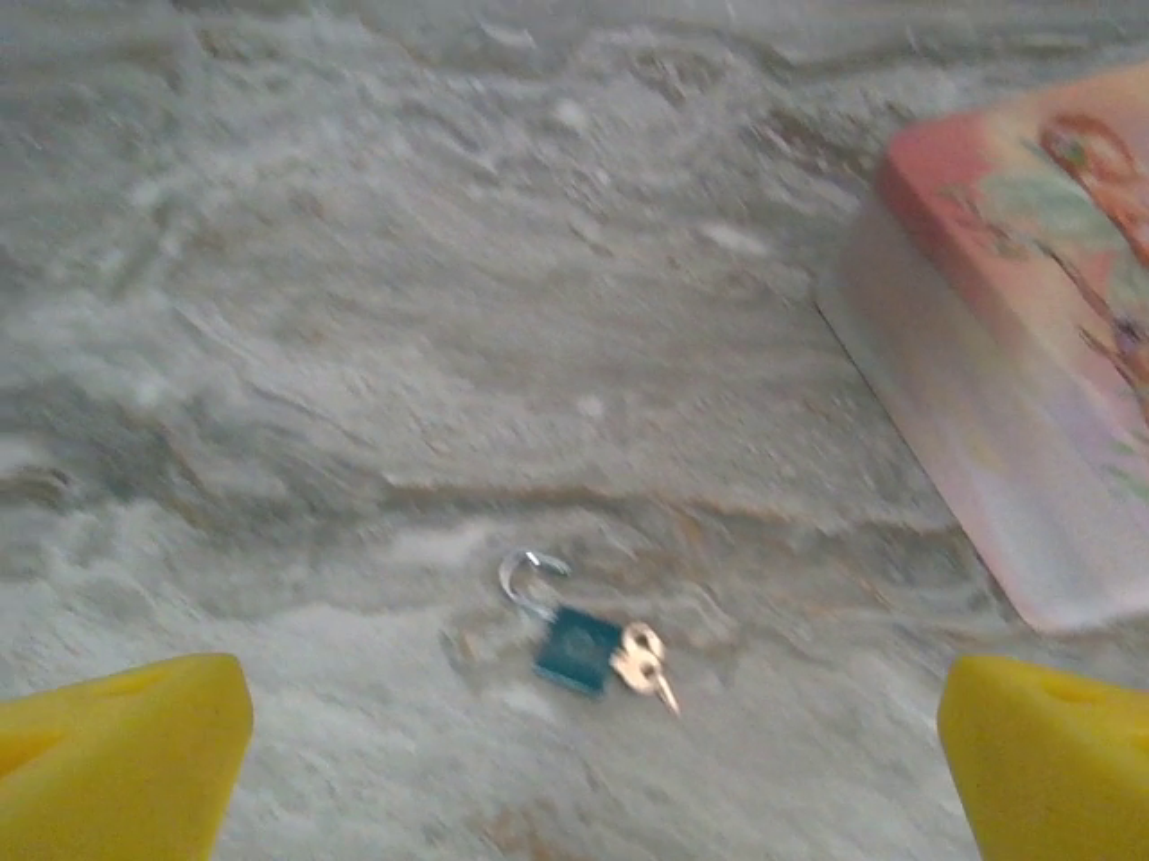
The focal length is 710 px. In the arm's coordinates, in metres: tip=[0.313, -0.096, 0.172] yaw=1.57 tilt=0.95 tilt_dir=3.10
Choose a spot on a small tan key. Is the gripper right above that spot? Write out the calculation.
Small tan key: at (641, 664)
Spot straight below the gripper: (564, 769)
Gap right in the picture: about 0.026 m
Gap up in the picture: about 0.033 m
Picture right, in the arm's axes = (cos(yaw), sin(yaw)) = (cos(1.57), sin(1.57)) = (0.001, 1.000)
Picture up, in the arm's axes = (-sin(yaw), cos(yaw)) = (-1.000, 0.001)
Move = gap right * picture right + gap up * picture up = 0.026 * (0.001, 1.000) + 0.033 * (-1.000, 0.001) = (-0.033, 0.026) m
New position = tip + move = (0.313, -0.096) + (-0.033, 0.026) = (0.280, -0.070) m
Distance to move = sqrt((-0.033)^2 + 0.026^2) = 0.042 m
Lined up (within 0.02 m)? 0.042 >= 0.02, so no
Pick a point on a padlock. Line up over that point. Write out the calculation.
Padlock: at (578, 650)
Spot straight below the gripper: (564, 769)
Gap right in the picture: about 0.004 m
Gap up in the picture: about 0.037 m
Picture right, in the arm's axes = (cos(yaw), sin(yaw)) = (cos(1.57), sin(1.57)) = (0.001, 1.000)
Picture up, in the arm's axes = (-sin(yaw), cos(yaw)) = (-1.000, 0.001)
Move = gap right * picture right + gap up * picture up = 0.004 * (0.001, 1.000) + 0.037 * (-1.000, 0.001) = (-0.037, 0.004) m
New position = tip + move = (0.313, -0.096) + (-0.037, 0.004) = (0.276, -0.092) m
Distance to move = sqrt((-0.037)^2 + 0.004^2) = 0.037 m
Already lined up (within 0.02 m)? 0.037 >= 0.02, so no
